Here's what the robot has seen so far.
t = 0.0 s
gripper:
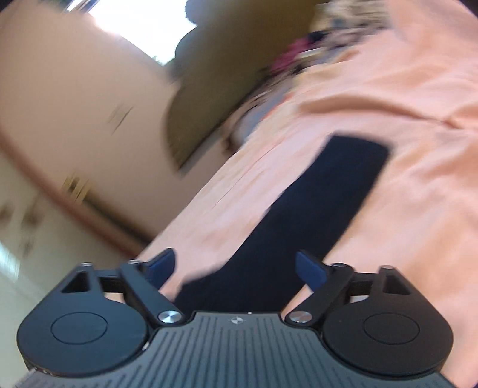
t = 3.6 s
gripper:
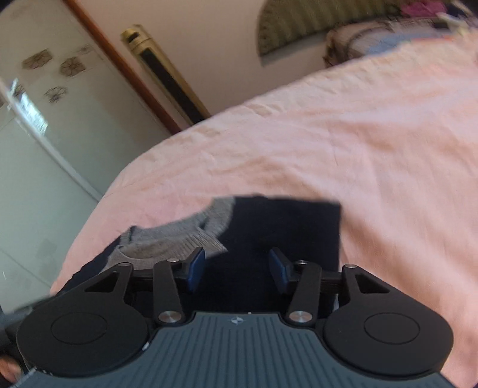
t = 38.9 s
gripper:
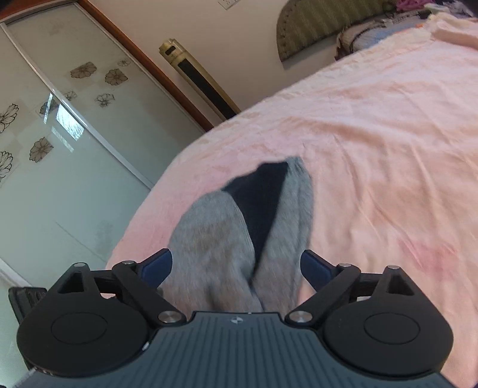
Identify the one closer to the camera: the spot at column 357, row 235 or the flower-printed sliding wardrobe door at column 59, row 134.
spot at column 357, row 235
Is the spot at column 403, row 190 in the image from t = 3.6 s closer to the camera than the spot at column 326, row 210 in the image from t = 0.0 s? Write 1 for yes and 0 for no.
1
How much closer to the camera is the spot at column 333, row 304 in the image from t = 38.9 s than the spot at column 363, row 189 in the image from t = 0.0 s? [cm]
12.3
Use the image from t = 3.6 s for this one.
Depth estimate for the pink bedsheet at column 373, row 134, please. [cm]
19.0
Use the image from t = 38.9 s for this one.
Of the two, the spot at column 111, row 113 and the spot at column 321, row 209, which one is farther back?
spot at column 111, row 113
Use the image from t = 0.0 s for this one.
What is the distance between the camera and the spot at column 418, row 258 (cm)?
10.9
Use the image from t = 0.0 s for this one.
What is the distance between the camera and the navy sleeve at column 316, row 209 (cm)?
21.9
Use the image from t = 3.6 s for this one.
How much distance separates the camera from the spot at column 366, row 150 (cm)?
18.5
